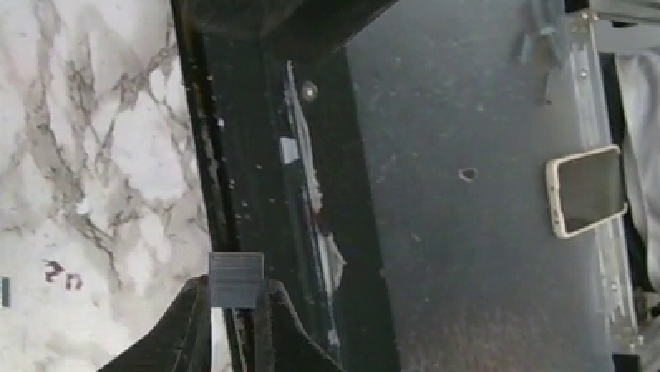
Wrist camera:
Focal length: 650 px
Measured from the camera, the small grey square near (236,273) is 15 centimeters away.
